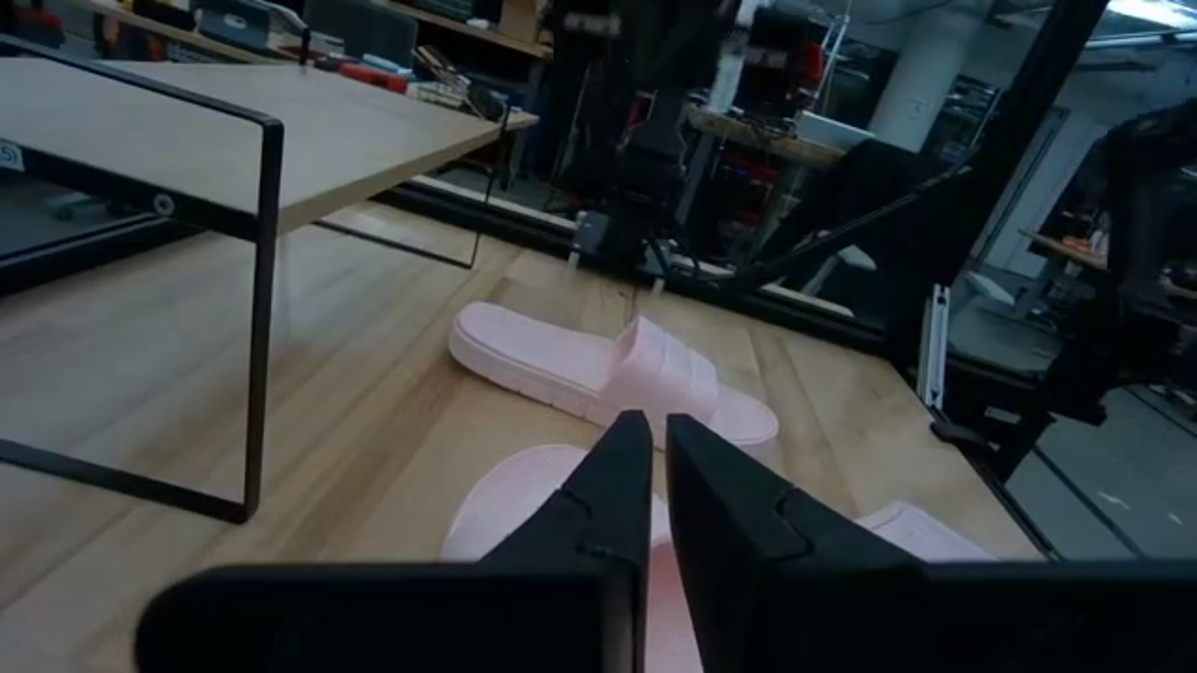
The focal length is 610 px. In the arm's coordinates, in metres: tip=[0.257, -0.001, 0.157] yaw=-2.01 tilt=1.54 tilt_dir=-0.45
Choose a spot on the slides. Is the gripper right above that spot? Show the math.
Slides: pixel (618, 365)
Going straight down, the gripper lands: below the picture
Offset right in the picture ≈ 0.035 m
Offset up in the picture ≈ 0.298 m
Picture right, in the arm's axes = (cos(yaw), sin(yaw)) = (cos(-2.01), sin(-2.01)) = (-0.425, -0.905)
Picture up, in the arm's axes = (-sin(yaw), cos(yaw)) = (0.905, -0.425)
Move = offset right × picture right + offset up × picture up = 0.035 × (-0.425, -0.905) + 0.298 × (0.905, -0.425) = (0.255, -0.158) m
Target = tip + move = (0.257, -0.001) + (0.255, -0.158) = (0.512, -0.159) m
Length of the move = √(0.255² + (-0.158)²) = 0.300 m
Lined up (within 0.02 m)? 0.300 ≥ 0.02, so no
